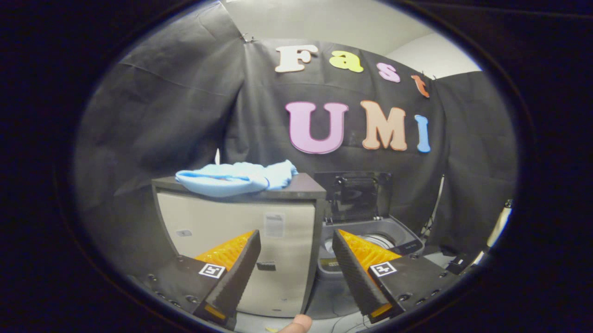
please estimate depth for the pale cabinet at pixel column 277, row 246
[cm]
Approximately 25.1 centimeters.
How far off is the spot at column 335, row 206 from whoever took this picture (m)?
That's 0.564 meters.
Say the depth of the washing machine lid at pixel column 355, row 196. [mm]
Maybe 561 millimeters.
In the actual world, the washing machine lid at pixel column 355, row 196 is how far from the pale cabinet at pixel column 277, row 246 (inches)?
Close to 16.0 inches.
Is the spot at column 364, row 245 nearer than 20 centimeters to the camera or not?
Yes.
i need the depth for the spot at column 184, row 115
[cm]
The depth is 36.6 centimeters.
